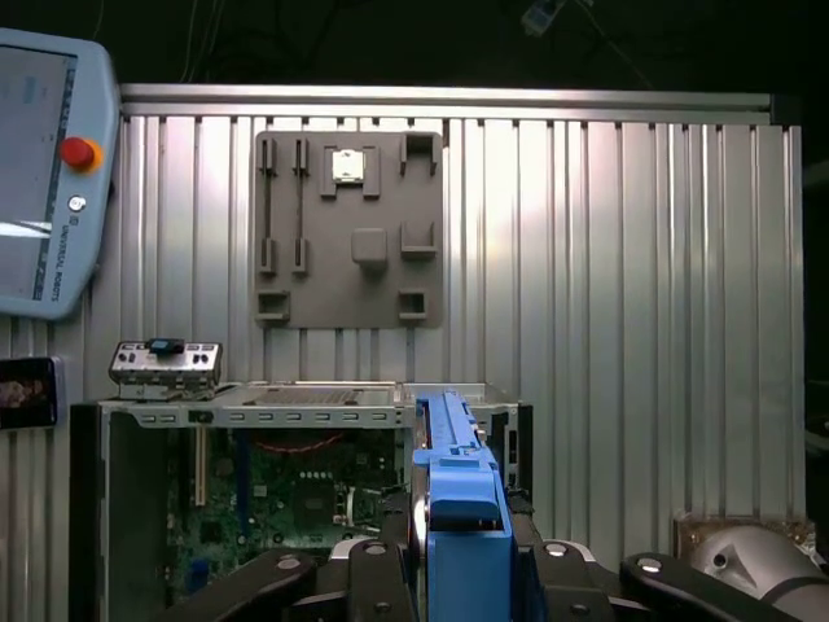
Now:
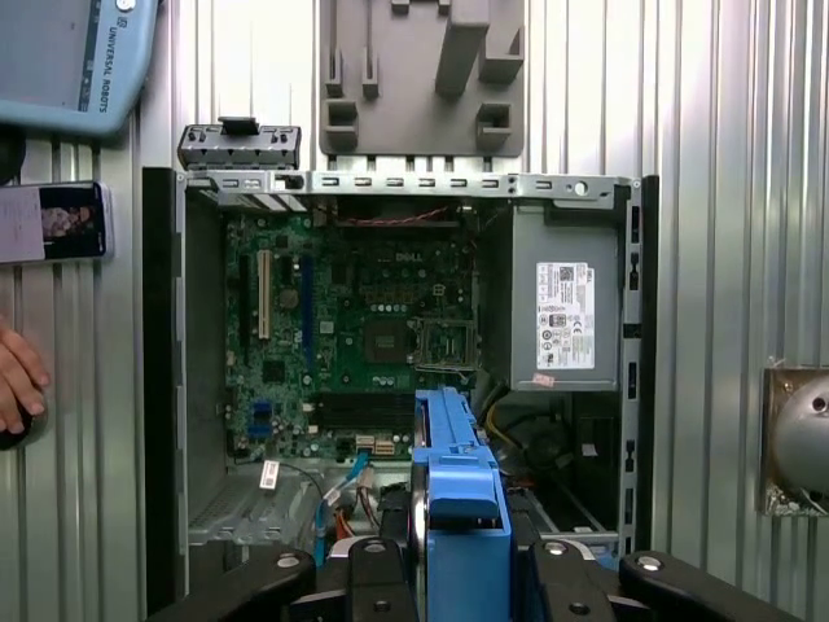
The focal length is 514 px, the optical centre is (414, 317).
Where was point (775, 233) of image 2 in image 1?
[680, 394]
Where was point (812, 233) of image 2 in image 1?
[715, 393]
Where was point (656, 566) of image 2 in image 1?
on the gripper
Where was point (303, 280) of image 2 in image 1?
[238, 449]
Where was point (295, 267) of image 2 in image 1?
[230, 438]
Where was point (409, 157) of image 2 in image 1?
[338, 330]
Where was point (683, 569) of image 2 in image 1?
on the gripper
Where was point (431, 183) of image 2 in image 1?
[327, 416]
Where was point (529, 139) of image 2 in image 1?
[449, 311]
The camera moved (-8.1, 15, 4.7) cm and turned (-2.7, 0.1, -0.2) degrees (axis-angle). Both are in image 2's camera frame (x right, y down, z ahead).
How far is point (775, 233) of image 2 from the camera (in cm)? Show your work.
Same point in image 1: (680, 394)
Lens distortion: small
Corrected for the turn = (680, 394) rotated by (2.7, -0.1, 0.2) degrees = (677, 370)
Disparity in y = 370 - 233 = 137 px
Pixels from centre = 370 - 317 = 53 px
Depth = (focal length * move down - pixels from centre * move ahead) / disparity = (514 * 15 - 53 * 4.7) / 137 = (7710 - 249.1) / 137 = 7460.9 / 137 = 54.5 cm
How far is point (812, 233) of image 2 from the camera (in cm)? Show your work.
Same point in image 1: (715, 393)
Lens distortion: small
Corrected for the turn = (715, 393) rotated by (2.7, -0.1, 0.2) degrees = (712, 369)
Disparity in y = 369 - 233 = 136 px
Pixels from centre = 369 - 317 = 52 px
Depth = (focal length * move down - pixels from centre * move ahead) / disparity = (514 * 15 - 52 * 4.7) / 136 = (7710 - 244.4) / 136 = 7465.6 / 136 = 54.9 cm
